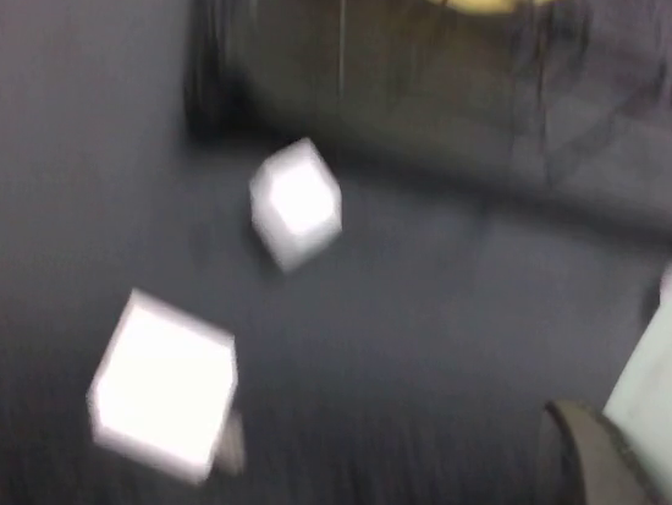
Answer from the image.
Query: Quick one: depth of the surface at (362, 215)?
Result: 47.1 centimeters.
Query: Tell which is farther away: the surface at (590, 109) or the surface at (401, 303).
Result: The surface at (590, 109).
Query: Next, the distance between the surface at (590, 109) and the surface at (436, 481).
Result: 33.5 centimeters.
Query: Can you see whether the surface at (49, 457) or the surface at (397, 437) is farther from the camera?
Result: The surface at (397, 437).
Query: Distance of the surface at (213, 163) from the lens?
Result: 44.0 centimeters.
Query: Say the depth of the surface at (436, 481).
Result: 41.5 centimeters.
Query: how far apart the surface at (401, 303) and the surface at (397, 437)
Result: 8.4 centimeters.
